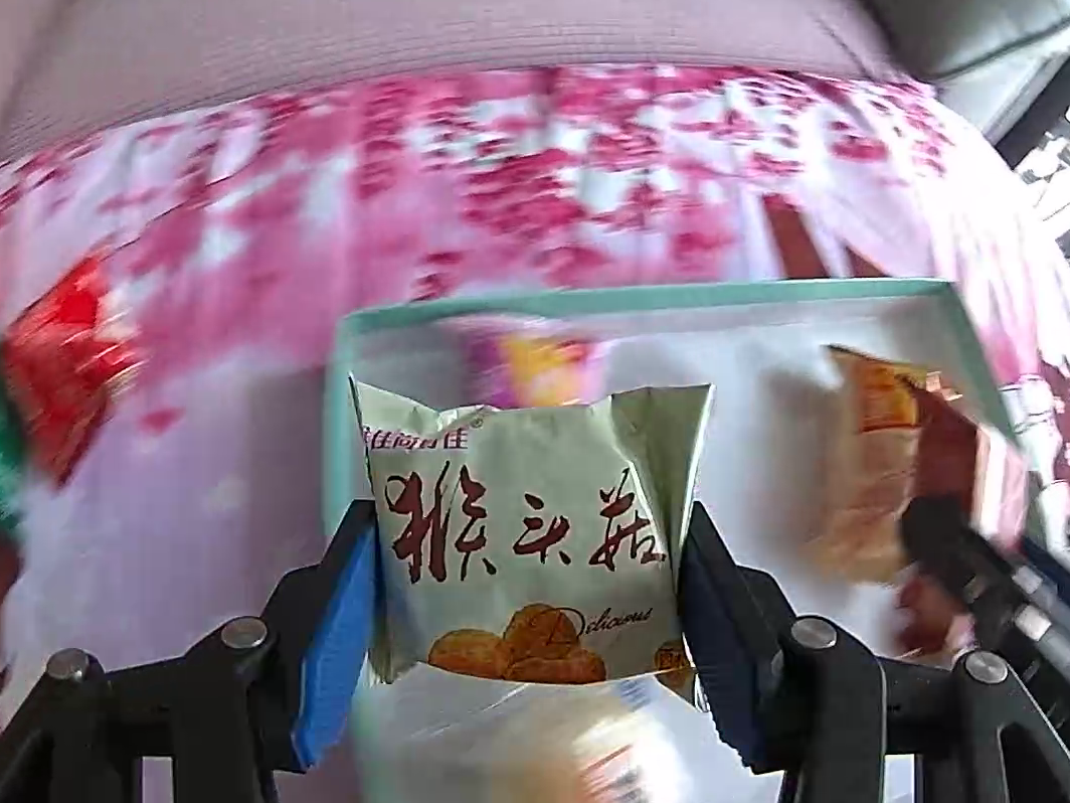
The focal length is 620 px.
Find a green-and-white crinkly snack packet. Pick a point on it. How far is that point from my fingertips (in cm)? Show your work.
Where the fingertips would meet: at (520, 519), depth: about 13.1 cm
Green-and-white crinkly snack packet: at (532, 530), depth: about 10.6 cm
Ahead = object depth - fingertip depth = 10.6 - 13.1 = -2.5 cm
Right of the fingertips: about 0.2 cm
Down from the fingertips: about -0.4 cm
Total distance = sqrt(ahead^2 + right^2 + down^2) = sqrt((-2.5)^2 + 0.2^2 + (-0.4)^2) = 2.5 cm
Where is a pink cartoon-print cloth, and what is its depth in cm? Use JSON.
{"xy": [252, 221], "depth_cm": 26.2}
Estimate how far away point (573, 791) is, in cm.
13.3
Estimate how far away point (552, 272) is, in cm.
26.7
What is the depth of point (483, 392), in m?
0.194
